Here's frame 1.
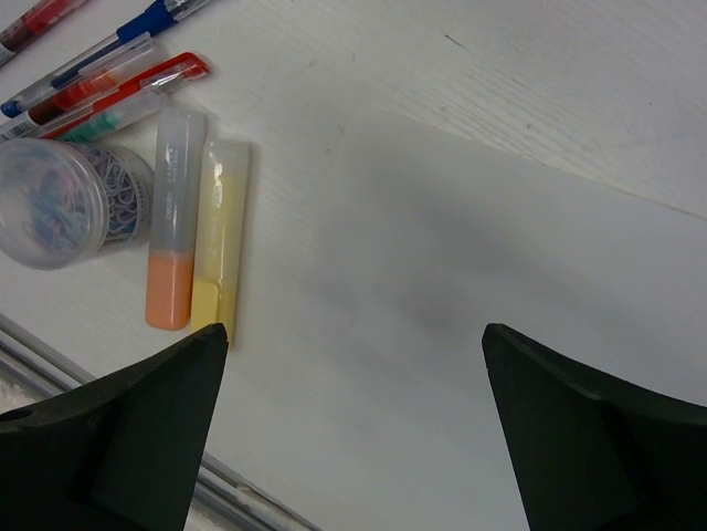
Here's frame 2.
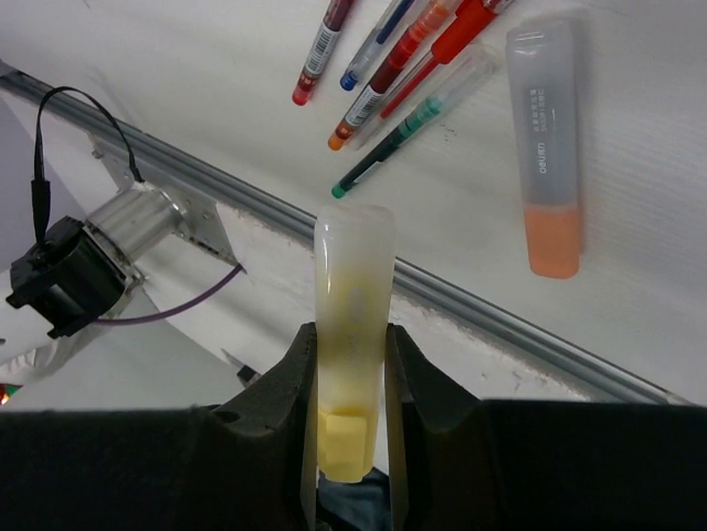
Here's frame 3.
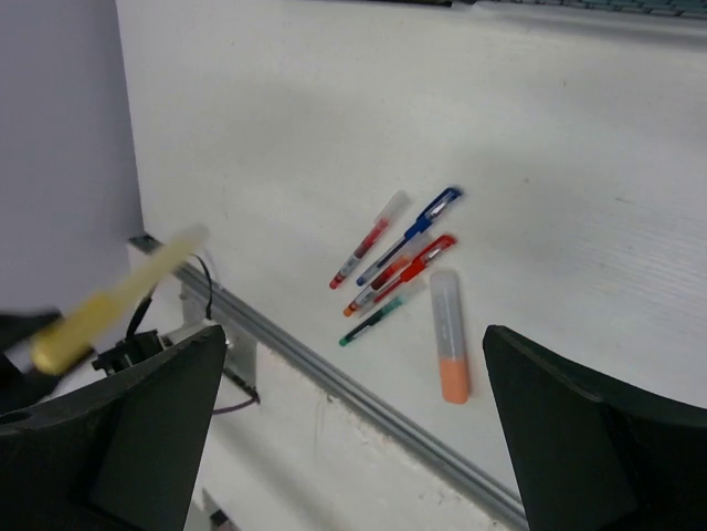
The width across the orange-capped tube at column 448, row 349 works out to 26 millimeters.
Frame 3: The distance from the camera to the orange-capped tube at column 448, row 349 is 379 millimeters.
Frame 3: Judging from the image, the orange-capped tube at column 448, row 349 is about 117 millimeters long.
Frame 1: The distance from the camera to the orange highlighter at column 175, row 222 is 228 millimeters.
